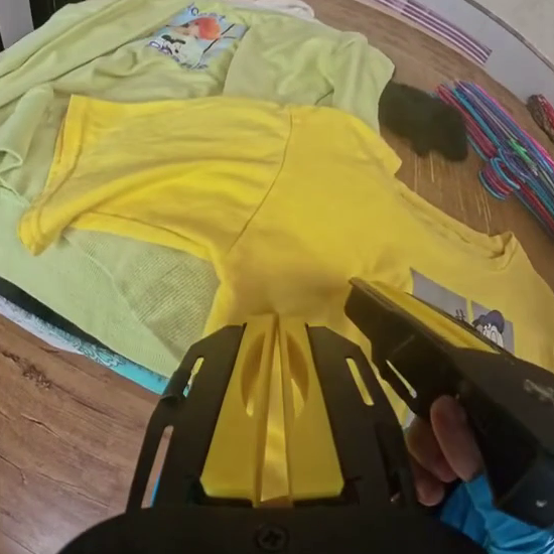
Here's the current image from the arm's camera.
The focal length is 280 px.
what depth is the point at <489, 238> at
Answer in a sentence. The z-distance from the camera to the point at <489, 238> is 39.9 cm.
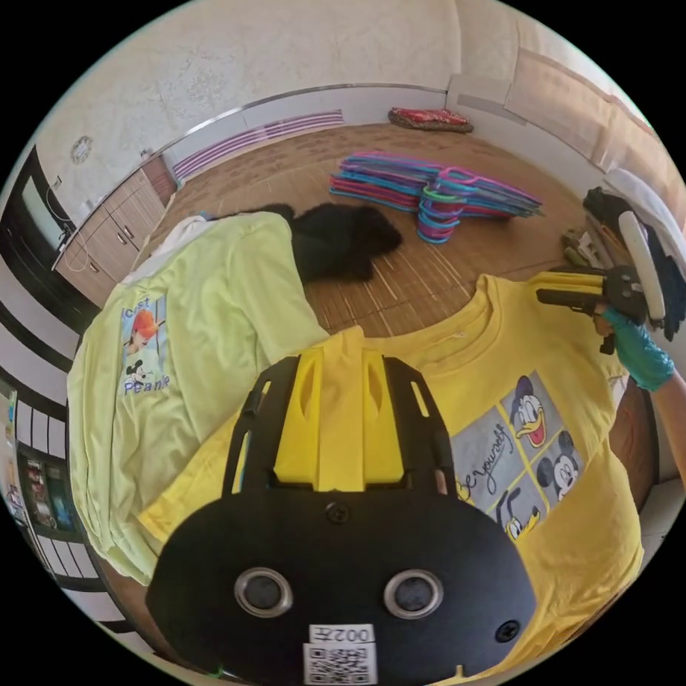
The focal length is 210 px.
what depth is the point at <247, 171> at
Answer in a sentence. The z-distance from the camera to the point at <247, 171> is 87.8 cm.
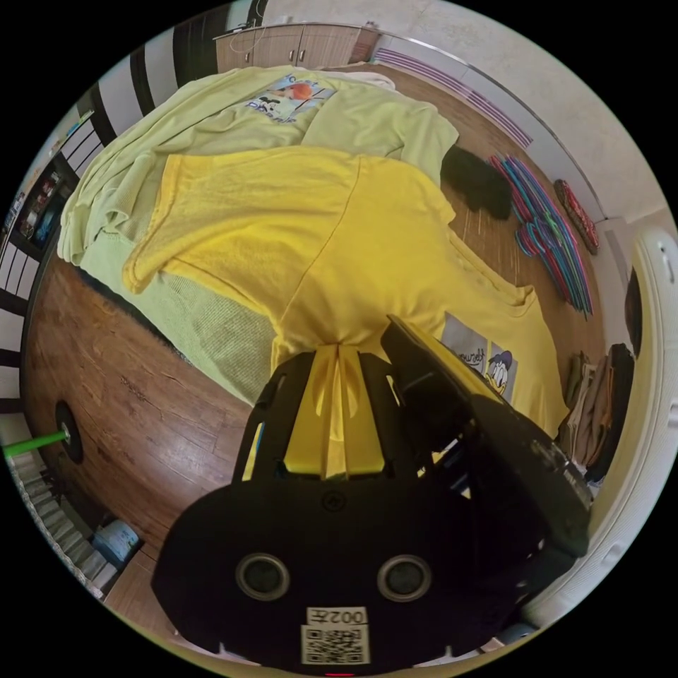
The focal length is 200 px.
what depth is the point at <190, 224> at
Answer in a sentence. The z-distance from the camera to the point at <190, 224> is 12.9 cm.
